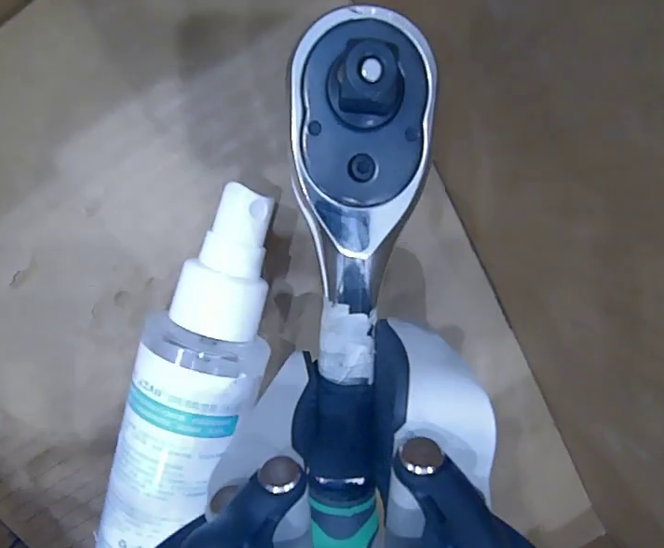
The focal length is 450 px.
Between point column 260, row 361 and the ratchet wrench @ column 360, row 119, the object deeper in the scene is point column 260, row 361.
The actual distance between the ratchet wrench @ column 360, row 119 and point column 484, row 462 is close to 0.075 metres.
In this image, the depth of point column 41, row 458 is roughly 0.175 metres.
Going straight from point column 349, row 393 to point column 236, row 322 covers 0.045 metres.
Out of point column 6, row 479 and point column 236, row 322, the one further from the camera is point column 6, row 479.
